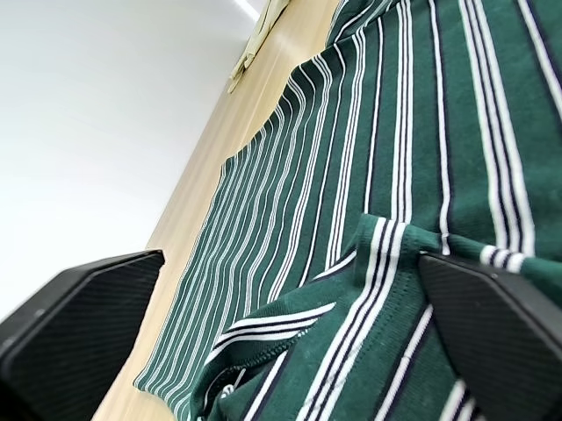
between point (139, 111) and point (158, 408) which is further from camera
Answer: Looks like point (139, 111).
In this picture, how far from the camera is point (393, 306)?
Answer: Depth: 8.3 cm.
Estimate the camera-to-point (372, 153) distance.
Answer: 15.3 cm, roughly.
